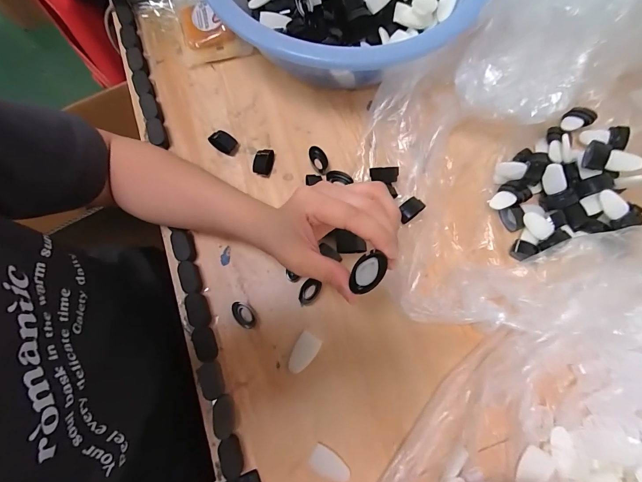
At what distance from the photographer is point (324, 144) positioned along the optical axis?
41.0 cm

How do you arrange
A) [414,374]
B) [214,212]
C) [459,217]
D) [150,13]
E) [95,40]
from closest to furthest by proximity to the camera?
[214,212]
[414,374]
[459,217]
[150,13]
[95,40]

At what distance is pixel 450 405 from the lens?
13.05 inches

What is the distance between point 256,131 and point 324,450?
37.8 centimetres

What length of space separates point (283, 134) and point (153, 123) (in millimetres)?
166

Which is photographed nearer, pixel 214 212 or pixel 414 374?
pixel 214 212

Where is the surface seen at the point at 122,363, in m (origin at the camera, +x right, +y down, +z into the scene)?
(-0.217, 0.134, 0.350)

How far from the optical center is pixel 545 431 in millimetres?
329

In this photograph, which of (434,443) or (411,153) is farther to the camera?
(411,153)

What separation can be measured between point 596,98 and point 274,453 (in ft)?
1.895

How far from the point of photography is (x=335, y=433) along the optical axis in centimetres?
33.1

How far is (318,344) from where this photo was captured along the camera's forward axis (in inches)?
13.75

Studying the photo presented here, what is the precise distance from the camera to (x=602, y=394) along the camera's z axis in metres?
0.329

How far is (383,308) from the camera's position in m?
0.354

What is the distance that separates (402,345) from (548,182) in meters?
0.254

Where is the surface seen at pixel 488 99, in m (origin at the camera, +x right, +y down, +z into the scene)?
(0.188, -0.159, 0.363)

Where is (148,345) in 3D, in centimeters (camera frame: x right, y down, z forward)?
(-20.6, 12.4, 38.3)

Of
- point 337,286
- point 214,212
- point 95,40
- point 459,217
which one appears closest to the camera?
point 337,286

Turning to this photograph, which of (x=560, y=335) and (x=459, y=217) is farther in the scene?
(x=459, y=217)

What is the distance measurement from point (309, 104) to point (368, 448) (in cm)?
41.1

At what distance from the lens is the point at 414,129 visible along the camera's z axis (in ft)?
1.312

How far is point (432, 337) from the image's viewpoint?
347 millimetres

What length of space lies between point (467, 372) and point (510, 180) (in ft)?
0.759
